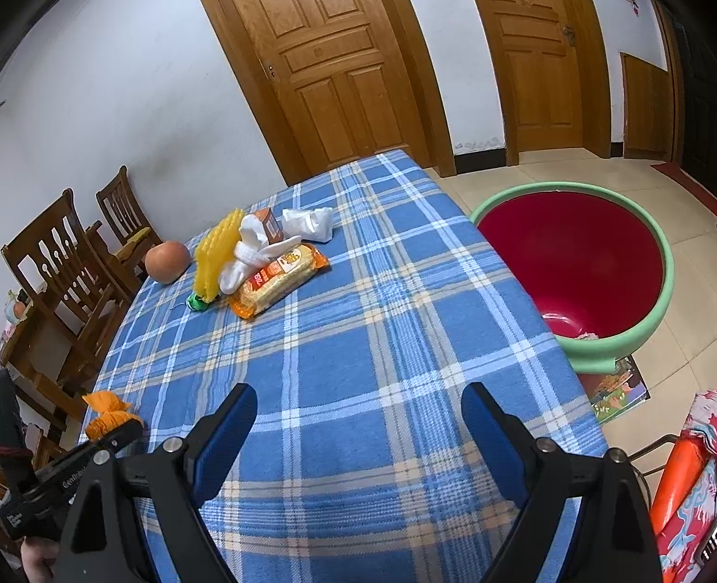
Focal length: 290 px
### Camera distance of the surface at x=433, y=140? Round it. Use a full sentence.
Measured from the camera, the surface at x=433, y=140 is 57 in away.

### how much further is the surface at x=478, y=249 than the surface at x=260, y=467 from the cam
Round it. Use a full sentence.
In this image, the surface at x=478, y=249 is behind the surface at x=260, y=467 by roughly 3 in.

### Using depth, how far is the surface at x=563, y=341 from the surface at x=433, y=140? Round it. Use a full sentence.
The surface at x=433, y=140 lies at a distance from the surface at x=563, y=341 of about 62 in.

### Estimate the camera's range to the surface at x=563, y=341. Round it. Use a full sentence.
From where the picture was taken, the surface at x=563, y=341 is about 7 in away.

